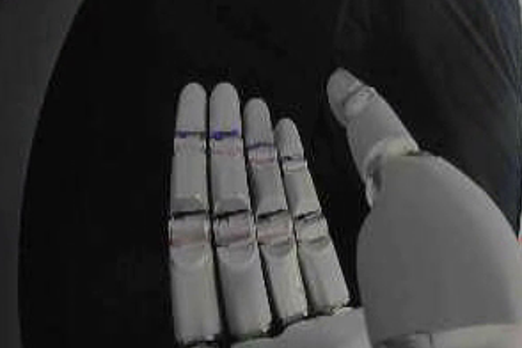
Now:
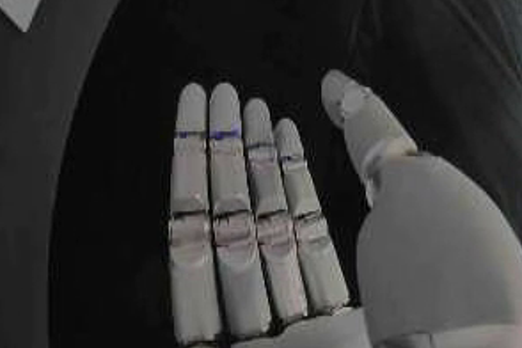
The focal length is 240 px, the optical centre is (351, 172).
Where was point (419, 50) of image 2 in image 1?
[410, 45]
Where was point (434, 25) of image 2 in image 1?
[426, 21]
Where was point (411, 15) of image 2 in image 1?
[403, 9]
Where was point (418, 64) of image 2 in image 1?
[408, 59]
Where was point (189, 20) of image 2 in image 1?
[176, 3]
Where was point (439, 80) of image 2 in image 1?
[429, 76]
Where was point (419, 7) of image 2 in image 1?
[412, 2]
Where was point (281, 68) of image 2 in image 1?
[268, 56]
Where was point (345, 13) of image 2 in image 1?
[336, 3]
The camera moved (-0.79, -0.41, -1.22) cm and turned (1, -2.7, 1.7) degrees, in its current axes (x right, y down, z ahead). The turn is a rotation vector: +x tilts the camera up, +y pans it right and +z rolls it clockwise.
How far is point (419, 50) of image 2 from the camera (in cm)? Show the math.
In image 1: (410, 45)
Lens distortion: too large to triangulate
Depth ≈ 77.3 cm
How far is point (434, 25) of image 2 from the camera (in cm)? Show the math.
In image 1: (426, 21)
Lens distortion: too large to triangulate
Depth ≈ 82.2 cm
